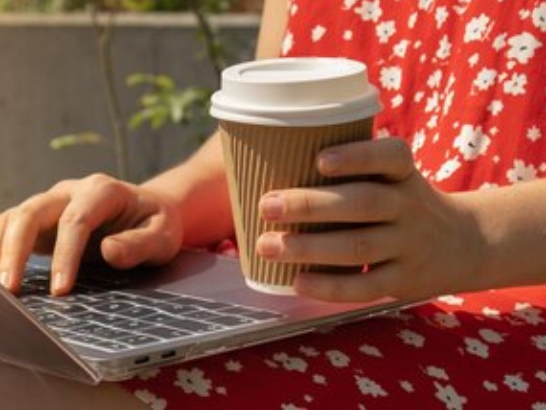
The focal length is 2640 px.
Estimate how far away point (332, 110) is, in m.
1.400
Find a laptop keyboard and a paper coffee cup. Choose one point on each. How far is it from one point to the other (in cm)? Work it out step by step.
Laptop keyboard: at (131, 313), depth ≈ 151.8 cm
Paper coffee cup: at (286, 142), depth ≈ 141.3 cm
Difference in the image plane ≈ 13.0 cm
Depth difference = 151.8 − 141.3 = 10.5 cm
Total distance = √(difference in the image plane² + depth difference²) = √(13.0² + 10.5²) = 16.7 cm
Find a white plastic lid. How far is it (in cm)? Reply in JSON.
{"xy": [295, 92], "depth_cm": 140.0}
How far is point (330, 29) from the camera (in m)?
1.865
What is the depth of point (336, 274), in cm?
144.3
